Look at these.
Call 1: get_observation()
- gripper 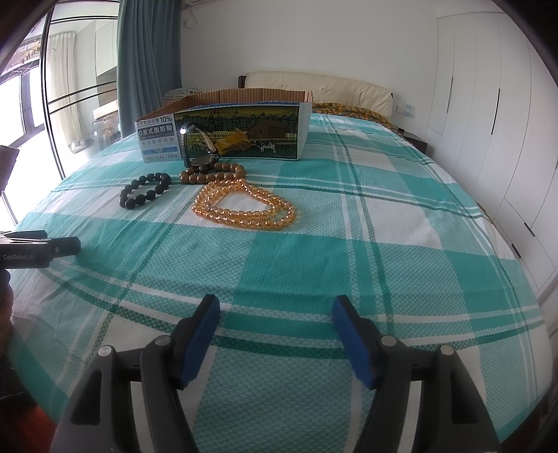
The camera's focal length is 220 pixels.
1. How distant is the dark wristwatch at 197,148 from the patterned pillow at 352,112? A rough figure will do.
approx. 216 cm
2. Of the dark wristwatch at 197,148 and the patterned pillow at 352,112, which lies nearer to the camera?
the dark wristwatch
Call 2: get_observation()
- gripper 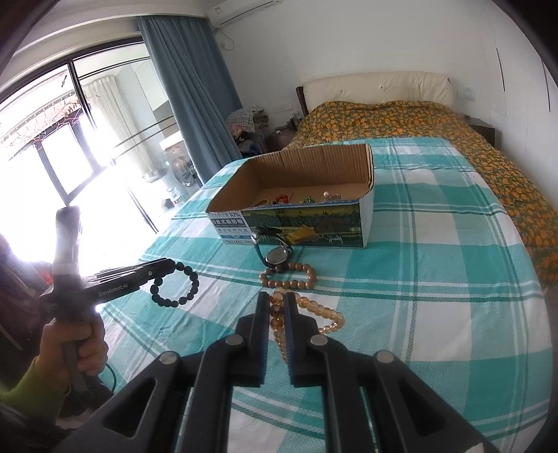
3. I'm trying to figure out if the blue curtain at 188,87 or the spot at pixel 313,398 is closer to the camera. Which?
the spot at pixel 313,398
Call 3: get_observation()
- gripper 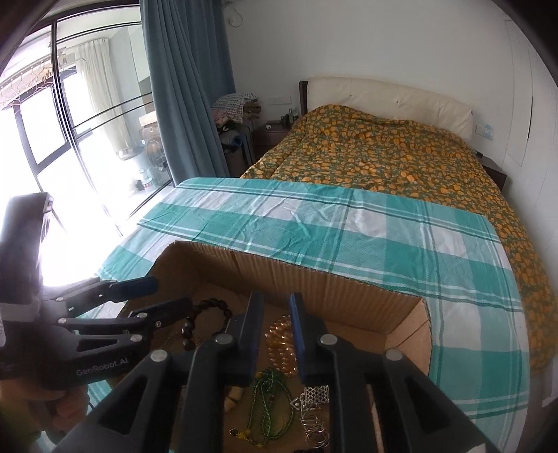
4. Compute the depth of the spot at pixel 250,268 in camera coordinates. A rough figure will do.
approx. 23 cm
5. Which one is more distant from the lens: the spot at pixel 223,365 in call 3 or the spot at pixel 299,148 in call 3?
the spot at pixel 299,148 in call 3
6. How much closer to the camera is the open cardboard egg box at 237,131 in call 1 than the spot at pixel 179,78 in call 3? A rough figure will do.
90 cm
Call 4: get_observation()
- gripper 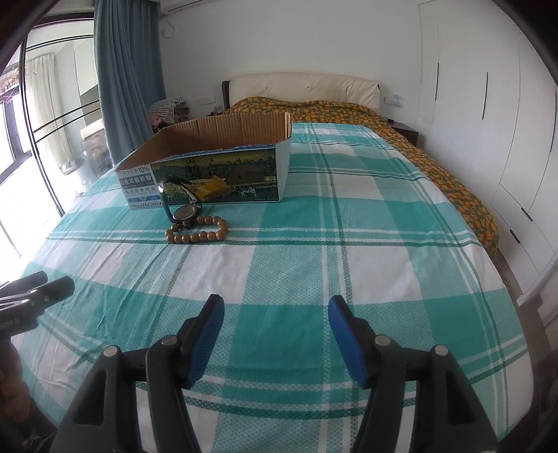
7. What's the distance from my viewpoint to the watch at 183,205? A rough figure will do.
approx. 30 cm
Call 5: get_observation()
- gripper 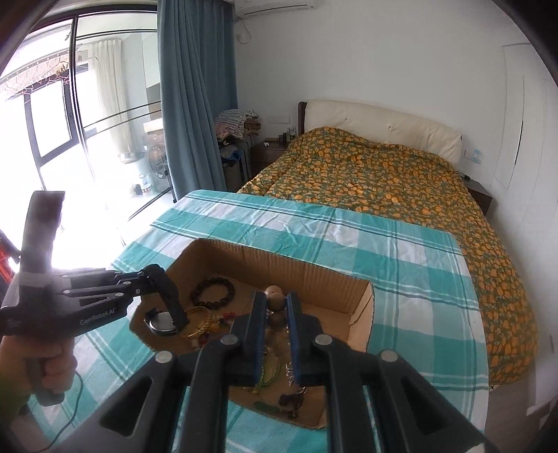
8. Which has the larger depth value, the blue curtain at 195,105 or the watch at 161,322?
the blue curtain
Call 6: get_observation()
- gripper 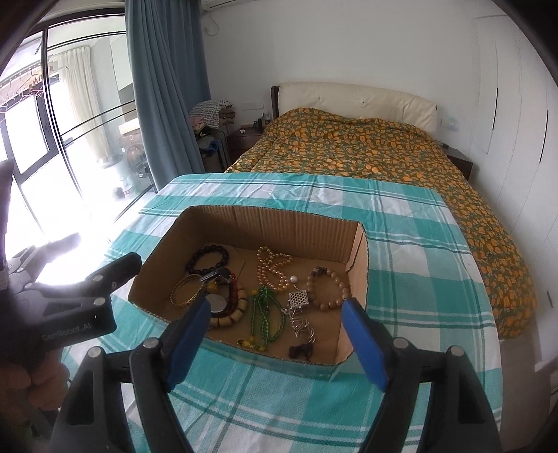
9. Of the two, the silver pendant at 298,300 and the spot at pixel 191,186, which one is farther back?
the spot at pixel 191,186
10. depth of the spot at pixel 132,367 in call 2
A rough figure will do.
approx. 26 cm
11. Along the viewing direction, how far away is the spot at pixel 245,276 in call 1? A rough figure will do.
approx. 14 cm
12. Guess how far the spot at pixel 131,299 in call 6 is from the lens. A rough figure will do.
approx. 24 cm
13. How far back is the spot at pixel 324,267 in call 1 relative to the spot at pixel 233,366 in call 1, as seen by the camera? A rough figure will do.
approx. 5 cm
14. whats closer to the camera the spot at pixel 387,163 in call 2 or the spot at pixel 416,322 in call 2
the spot at pixel 416,322 in call 2
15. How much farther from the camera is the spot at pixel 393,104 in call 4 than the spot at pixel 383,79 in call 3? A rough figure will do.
57 cm
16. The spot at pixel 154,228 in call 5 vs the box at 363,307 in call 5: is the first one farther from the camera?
yes
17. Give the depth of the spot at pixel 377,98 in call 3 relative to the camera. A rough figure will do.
approx. 143 cm
